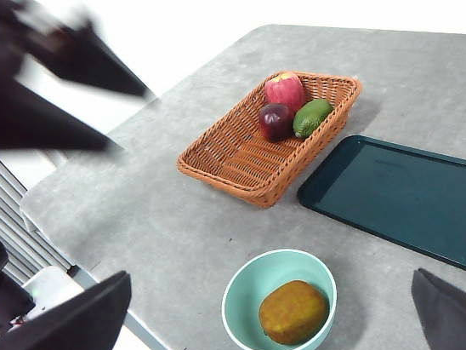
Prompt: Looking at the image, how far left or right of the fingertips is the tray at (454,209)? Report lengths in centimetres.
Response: right 22.4

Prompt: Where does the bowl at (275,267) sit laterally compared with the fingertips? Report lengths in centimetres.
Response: right 0.4

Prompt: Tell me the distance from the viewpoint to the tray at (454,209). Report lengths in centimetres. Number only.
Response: 47.1

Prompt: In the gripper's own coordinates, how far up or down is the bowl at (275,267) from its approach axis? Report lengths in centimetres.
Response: down 17.3

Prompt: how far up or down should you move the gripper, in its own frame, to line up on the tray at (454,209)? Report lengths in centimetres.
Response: down 12.1

